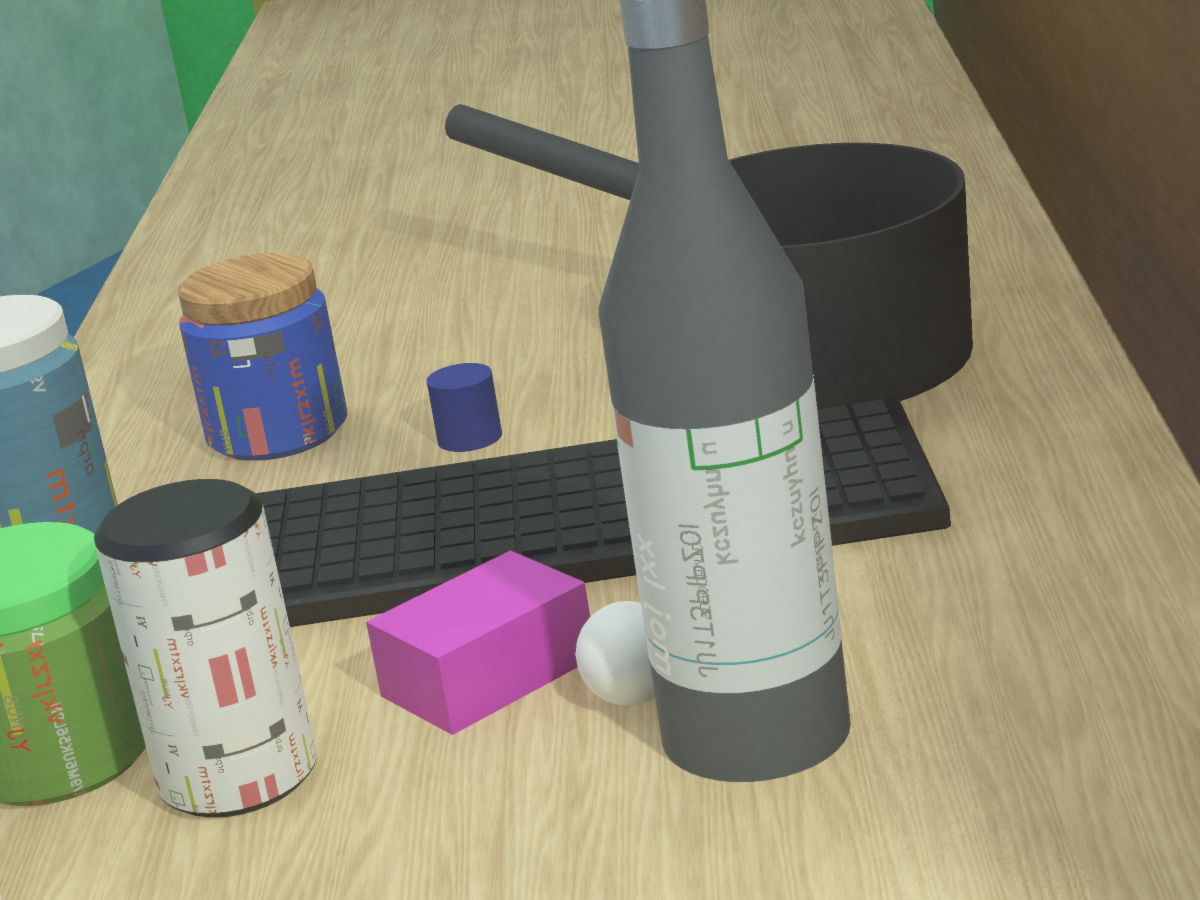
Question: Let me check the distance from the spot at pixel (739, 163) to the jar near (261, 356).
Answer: 0.29 m

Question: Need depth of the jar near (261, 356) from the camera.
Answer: 1.21 m

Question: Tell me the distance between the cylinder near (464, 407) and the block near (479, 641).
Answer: 0.28 m

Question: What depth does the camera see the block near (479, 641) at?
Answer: 0.95 m

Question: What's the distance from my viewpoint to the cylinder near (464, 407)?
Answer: 1.21 m

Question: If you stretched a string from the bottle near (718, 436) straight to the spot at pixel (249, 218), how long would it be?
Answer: 0.89 m

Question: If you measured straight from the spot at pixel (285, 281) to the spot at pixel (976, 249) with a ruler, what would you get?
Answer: 0.43 m

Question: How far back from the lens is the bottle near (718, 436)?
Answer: 0.83 m

